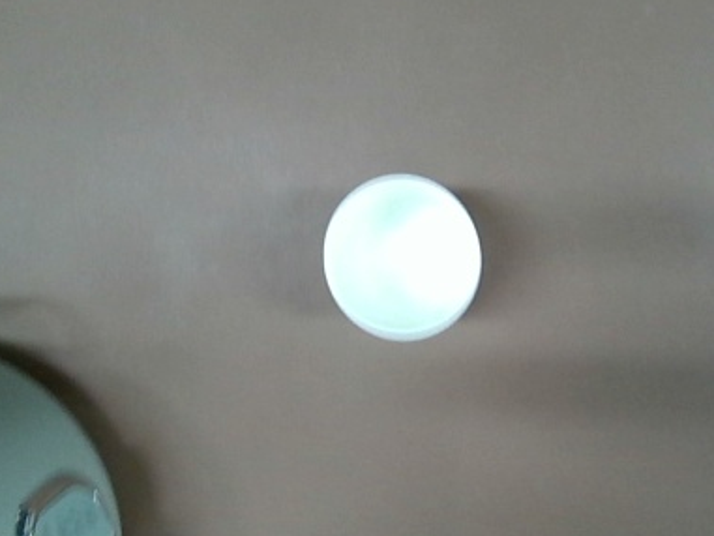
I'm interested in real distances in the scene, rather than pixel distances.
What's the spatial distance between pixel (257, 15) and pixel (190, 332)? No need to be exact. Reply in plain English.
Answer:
About 19 centimetres.
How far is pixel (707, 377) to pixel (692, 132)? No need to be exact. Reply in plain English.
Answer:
I'd say 14 centimetres.
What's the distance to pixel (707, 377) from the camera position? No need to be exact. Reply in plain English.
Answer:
Roughly 42 centimetres.
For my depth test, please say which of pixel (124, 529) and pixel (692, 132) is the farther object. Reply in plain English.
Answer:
It's pixel (124, 529).
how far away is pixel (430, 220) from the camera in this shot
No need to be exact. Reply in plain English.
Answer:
Close to 36 centimetres.
